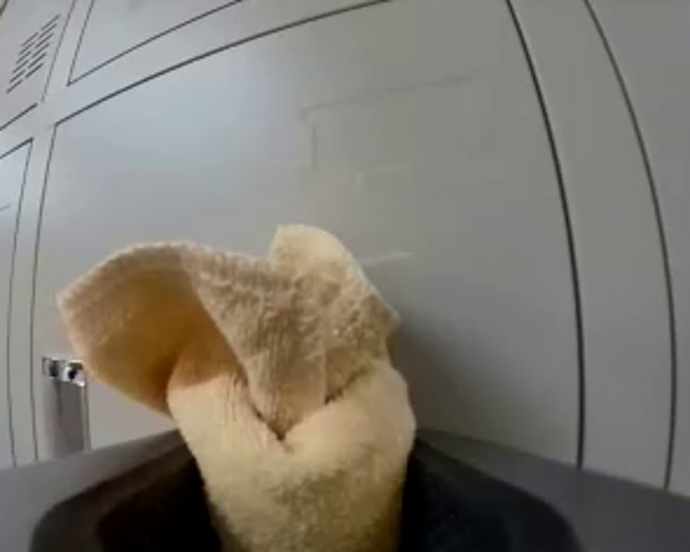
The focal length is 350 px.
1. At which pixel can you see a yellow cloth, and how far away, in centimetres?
column 260, row 387, 6.9 cm
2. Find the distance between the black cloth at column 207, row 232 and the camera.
The camera can't see the black cloth from here.
